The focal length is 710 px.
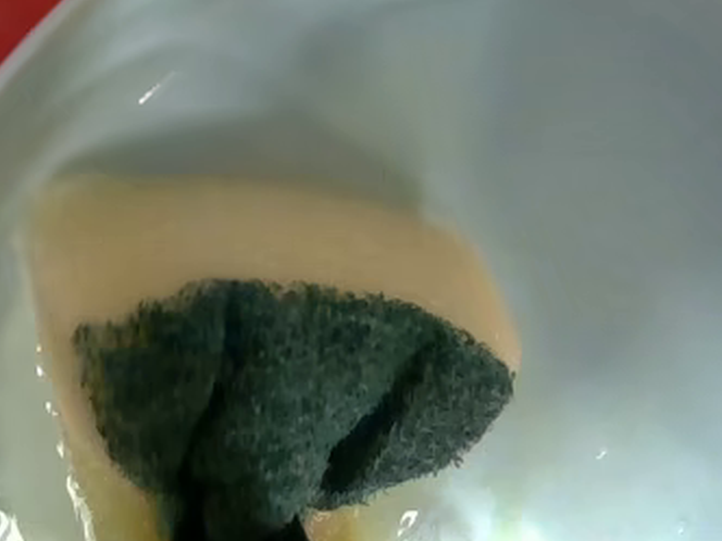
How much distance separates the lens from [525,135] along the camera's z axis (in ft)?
0.352

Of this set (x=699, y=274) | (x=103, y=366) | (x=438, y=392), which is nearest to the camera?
(x=103, y=366)

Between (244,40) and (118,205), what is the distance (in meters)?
0.027

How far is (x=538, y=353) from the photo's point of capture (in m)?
0.118

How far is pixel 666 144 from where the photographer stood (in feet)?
0.377

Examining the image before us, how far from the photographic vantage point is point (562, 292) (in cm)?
11.6

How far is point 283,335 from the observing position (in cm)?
8.7

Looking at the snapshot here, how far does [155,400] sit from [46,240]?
25 mm

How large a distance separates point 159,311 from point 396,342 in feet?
0.107

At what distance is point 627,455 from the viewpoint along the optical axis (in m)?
0.128

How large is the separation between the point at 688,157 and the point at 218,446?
8.3 centimetres

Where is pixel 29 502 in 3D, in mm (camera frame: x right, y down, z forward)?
(-46, 32, 91)

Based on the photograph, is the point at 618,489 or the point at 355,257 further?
the point at 618,489

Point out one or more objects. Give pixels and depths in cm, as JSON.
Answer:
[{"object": "wet plate", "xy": [679, 222], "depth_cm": 12.1}]

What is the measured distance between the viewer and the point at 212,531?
8.0 centimetres

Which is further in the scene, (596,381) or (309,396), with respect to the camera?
(596,381)

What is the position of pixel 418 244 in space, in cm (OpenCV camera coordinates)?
(0.8, -0.4, 10.5)

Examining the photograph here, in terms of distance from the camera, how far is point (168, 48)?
8.7cm
